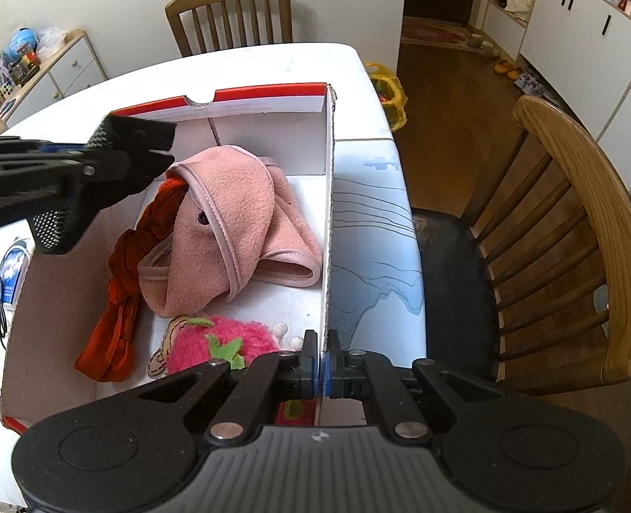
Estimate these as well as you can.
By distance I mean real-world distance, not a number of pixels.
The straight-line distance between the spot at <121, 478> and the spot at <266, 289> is 19.5 centimetres.
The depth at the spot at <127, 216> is 25.4 centimetres.
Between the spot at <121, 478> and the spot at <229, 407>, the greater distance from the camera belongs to the spot at <229, 407>.
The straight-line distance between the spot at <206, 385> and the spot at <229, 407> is 1.4 centimetres.
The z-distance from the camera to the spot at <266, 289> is 23.1 centimetres.
